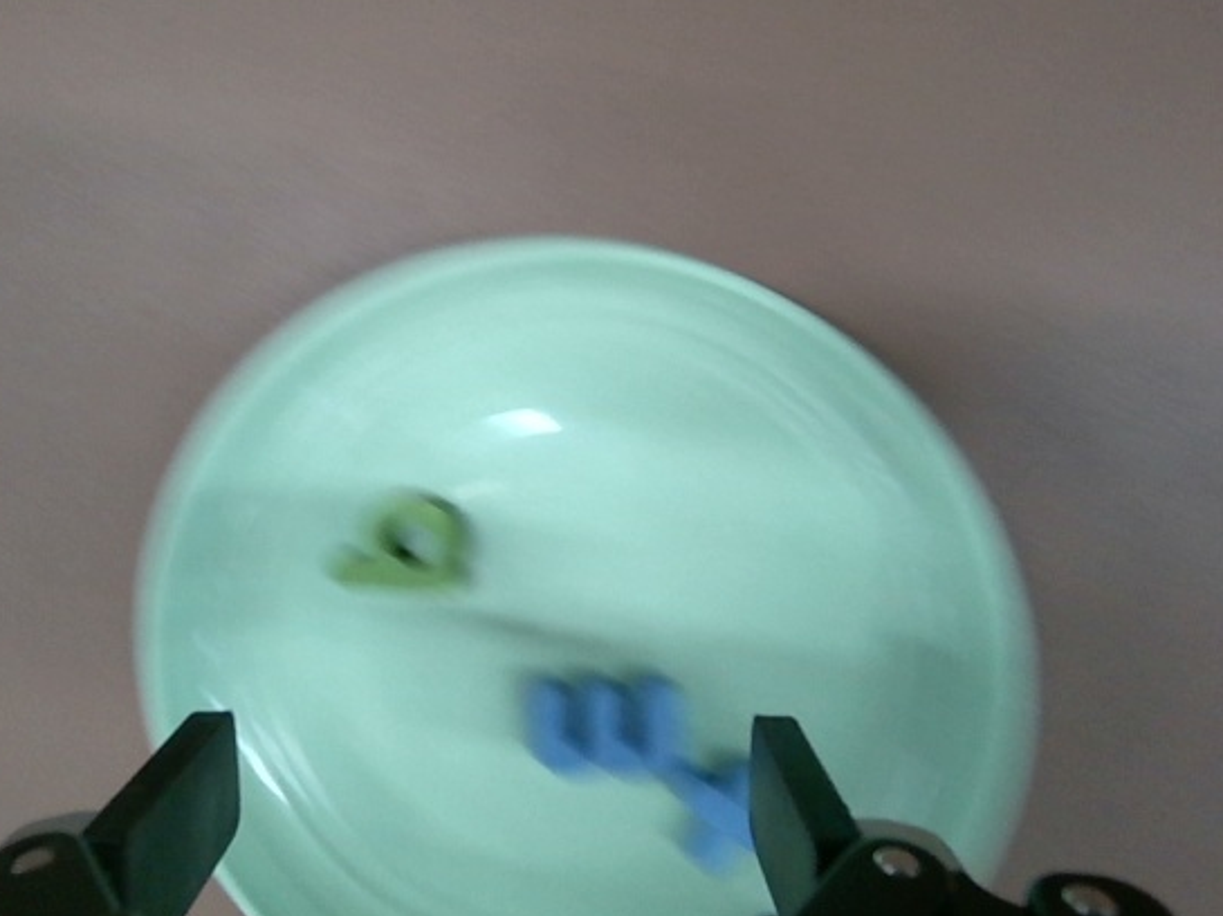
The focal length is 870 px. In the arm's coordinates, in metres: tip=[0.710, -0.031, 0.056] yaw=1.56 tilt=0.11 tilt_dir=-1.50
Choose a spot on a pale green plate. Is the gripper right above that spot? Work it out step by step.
Pale green plate: at (707, 501)
Going straight down, the gripper lands at: (532, 658)
Gap right in the picture ≈ 0.044 m
Gap up in the picture ≈ 0.040 m
Picture right, in the arm's axes = (cos(yaw), sin(yaw)) = (cos(1.56), sin(1.56)) = (0.011, 1.000)
Picture up, in the arm's axes = (-sin(yaw), cos(yaw)) = (-1.000, 0.011)
Move = gap right × picture right + gap up × picture up = 0.044 × (0.011, 1.000) + 0.040 × (-1.000, 0.011) = (-0.040, 0.044) m
Goal = tip + move = (0.710, -0.031) + (-0.040, 0.044) = (0.670, 0.013) m
Distance to move = √((-0.040)² + 0.044²) = 0.059 m
Lined up (within 0.02 m)? 0.059 ≥ 0.02, so no
